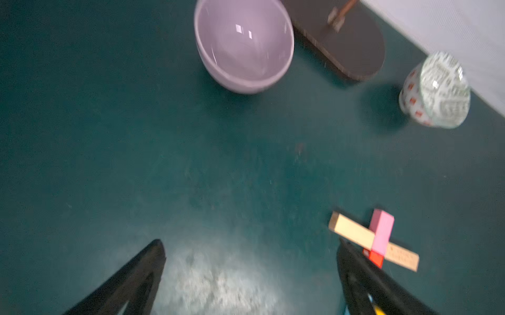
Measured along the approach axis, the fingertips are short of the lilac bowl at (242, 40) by 8.6in.
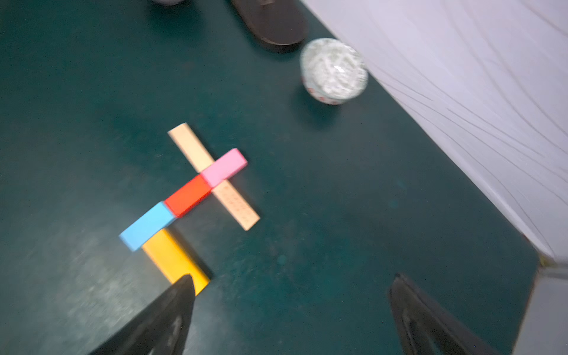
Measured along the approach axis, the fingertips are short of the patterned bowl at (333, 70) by 13.9in.
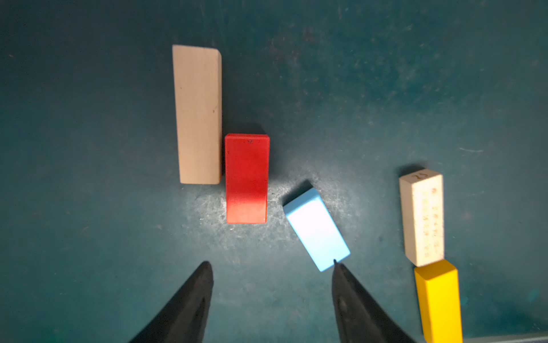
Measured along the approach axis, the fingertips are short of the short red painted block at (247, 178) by 1.6in.
